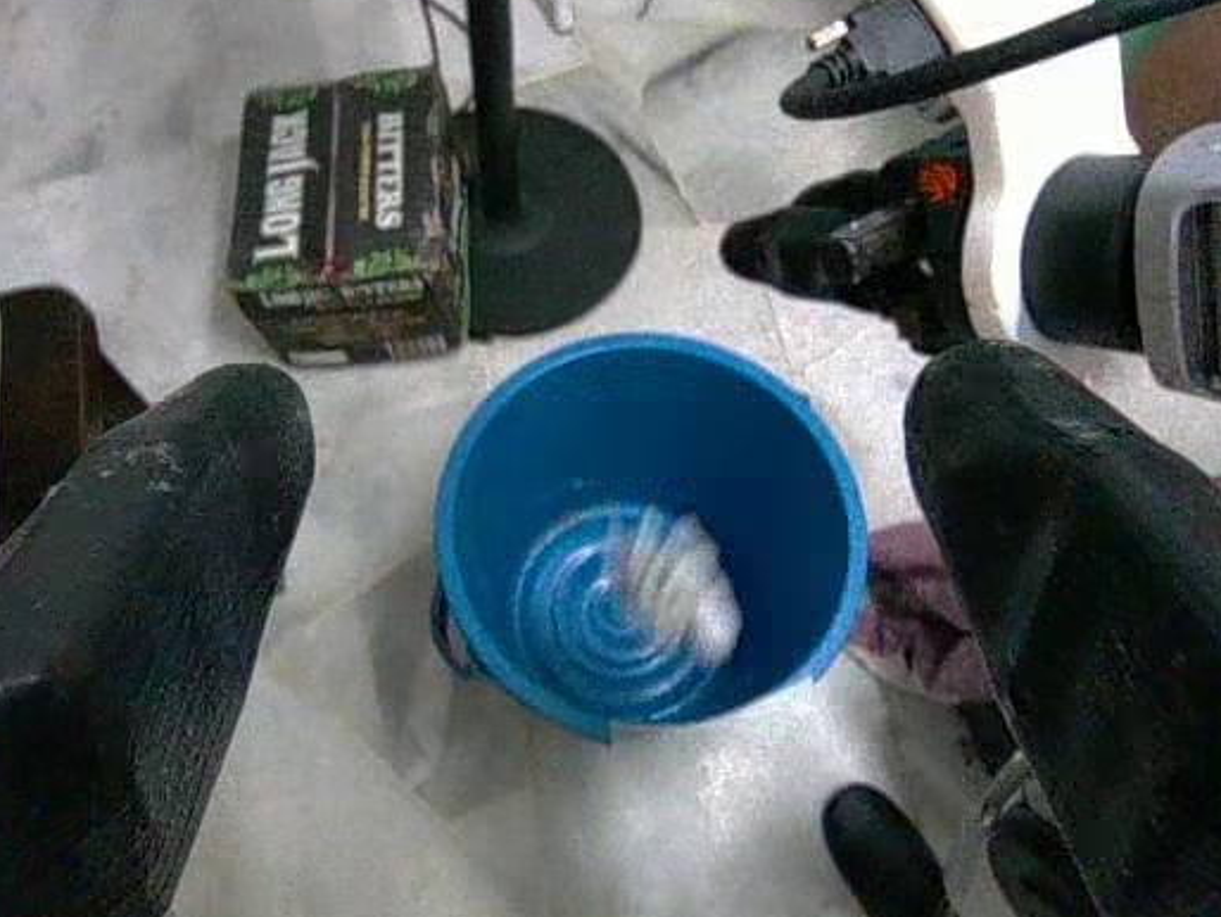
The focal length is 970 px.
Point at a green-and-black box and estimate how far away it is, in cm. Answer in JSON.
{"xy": [345, 262], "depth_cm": 80.5}
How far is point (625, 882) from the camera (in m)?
0.728
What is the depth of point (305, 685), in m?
0.792
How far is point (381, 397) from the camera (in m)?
0.905
